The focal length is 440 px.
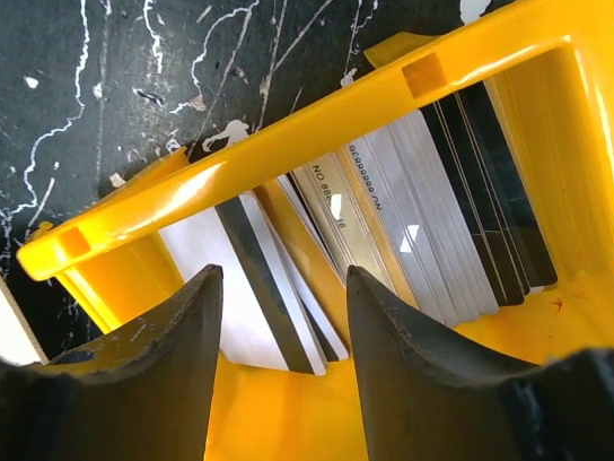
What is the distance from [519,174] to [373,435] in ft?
0.308

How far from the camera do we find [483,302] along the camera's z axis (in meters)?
0.167

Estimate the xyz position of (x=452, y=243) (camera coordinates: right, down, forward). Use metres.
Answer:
(0.051, 0.005, 0.157)

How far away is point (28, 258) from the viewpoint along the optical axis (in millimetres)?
109

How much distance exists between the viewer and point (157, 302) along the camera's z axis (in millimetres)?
177

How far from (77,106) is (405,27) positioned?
128 millimetres

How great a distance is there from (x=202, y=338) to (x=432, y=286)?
8.9 centimetres

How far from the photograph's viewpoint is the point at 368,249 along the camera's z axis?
0.525 ft

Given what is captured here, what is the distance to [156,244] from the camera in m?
0.176

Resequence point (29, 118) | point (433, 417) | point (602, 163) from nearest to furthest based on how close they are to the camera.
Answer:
point (433, 417) → point (602, 163) → point (29, 118)

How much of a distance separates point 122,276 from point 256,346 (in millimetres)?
64

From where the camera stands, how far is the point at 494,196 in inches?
5.88

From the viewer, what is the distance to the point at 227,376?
7.86 inches

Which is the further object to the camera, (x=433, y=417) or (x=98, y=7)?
(x=98, y=7)

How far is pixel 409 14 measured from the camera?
0.492 ft

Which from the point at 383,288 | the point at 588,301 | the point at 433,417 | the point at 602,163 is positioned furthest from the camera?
the point at 588,301

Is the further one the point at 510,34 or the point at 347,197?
the point at 347,197

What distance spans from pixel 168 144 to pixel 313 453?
5.03 inches

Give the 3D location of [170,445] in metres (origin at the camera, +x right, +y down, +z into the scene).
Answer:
(-0.026, 0.041, 0.084)

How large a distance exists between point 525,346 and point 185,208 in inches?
4.92

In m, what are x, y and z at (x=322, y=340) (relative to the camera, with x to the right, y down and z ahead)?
(0.006, 0.044, 0.179)

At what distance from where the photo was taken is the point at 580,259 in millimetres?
136

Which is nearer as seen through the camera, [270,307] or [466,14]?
[466,14]
